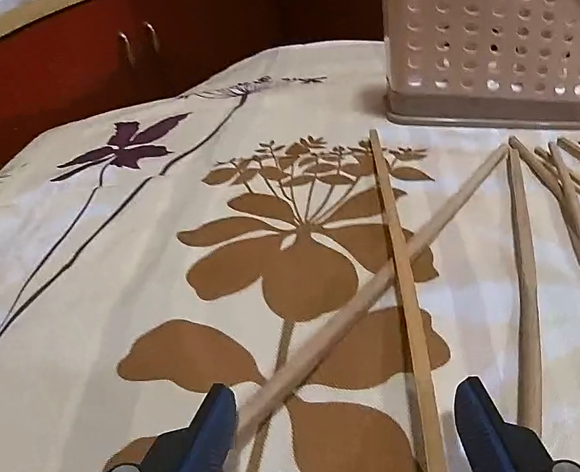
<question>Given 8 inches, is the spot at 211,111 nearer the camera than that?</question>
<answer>No.</answer>
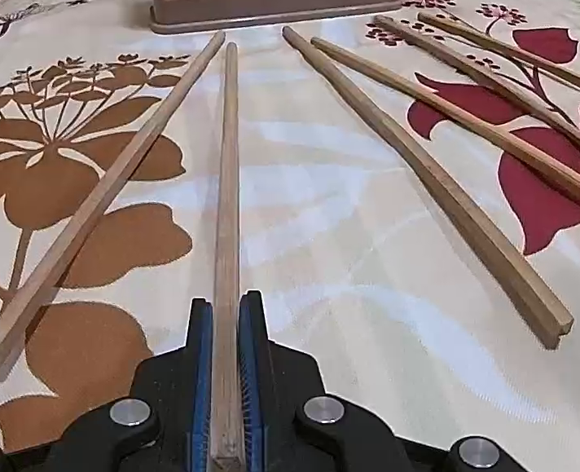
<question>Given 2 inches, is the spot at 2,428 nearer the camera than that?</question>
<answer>No.</answer>
